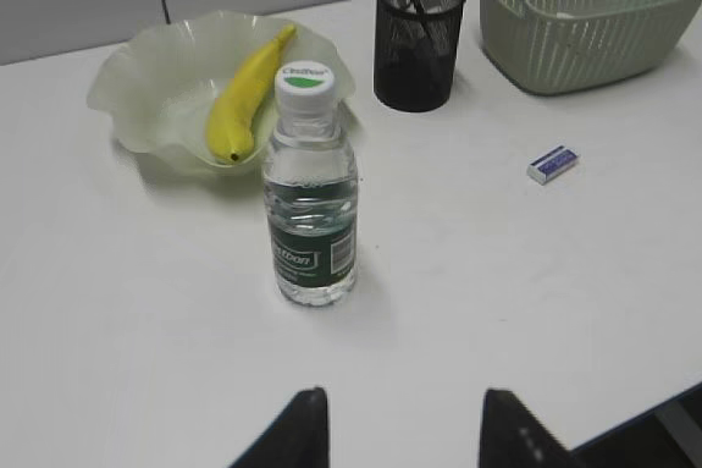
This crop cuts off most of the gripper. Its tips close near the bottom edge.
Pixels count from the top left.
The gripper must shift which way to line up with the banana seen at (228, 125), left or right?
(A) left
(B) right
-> A
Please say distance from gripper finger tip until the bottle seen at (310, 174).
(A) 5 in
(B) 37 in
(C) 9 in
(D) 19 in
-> C
